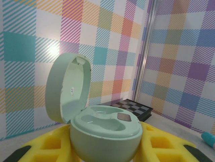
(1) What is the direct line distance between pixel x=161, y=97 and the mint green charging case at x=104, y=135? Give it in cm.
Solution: Roughly 89.4 cm.
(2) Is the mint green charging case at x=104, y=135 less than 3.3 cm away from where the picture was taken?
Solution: Nope.
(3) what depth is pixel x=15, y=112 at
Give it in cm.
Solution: Roughly 46.1 cm.
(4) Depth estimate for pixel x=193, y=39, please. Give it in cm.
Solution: Roughly 72.7 cm.
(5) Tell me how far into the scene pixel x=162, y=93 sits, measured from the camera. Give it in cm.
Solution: Roughly 86.3 cm.
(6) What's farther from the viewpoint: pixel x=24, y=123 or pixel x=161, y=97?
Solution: Pixel x=161, y=97.
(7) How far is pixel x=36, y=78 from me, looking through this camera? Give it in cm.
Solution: Roughly 48.2 cm.
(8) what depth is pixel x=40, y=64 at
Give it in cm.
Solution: Roughly 48.0 cm.
